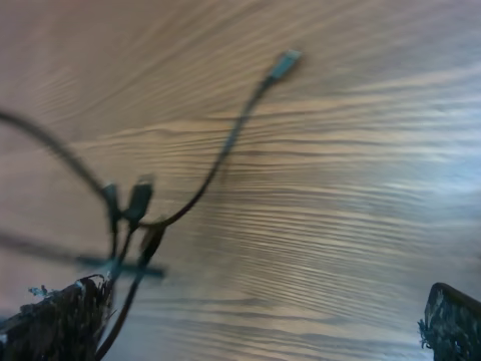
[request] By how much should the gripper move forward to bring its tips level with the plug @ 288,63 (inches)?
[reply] Still 8 in.
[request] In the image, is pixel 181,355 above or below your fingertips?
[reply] Pixel 181,355 appears below the fingertips in the image.
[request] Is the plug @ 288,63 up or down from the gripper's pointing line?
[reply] Move up.
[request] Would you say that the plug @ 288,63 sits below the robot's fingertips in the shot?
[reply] No.
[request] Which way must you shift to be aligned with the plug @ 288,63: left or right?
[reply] Right, that's it.
